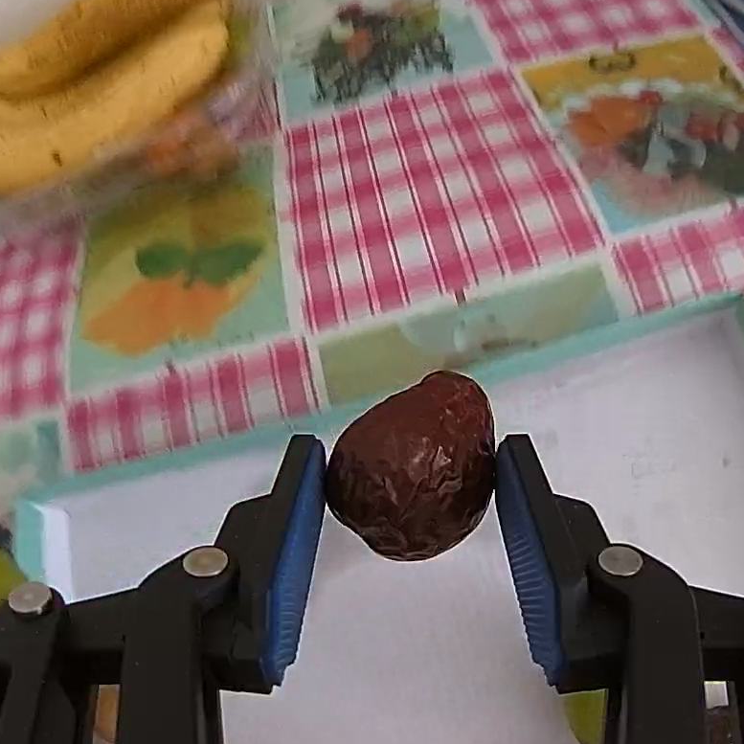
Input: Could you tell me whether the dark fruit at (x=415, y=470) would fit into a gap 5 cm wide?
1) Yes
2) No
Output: 1
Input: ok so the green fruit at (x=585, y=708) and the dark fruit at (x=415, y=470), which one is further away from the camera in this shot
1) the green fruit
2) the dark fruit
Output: 1
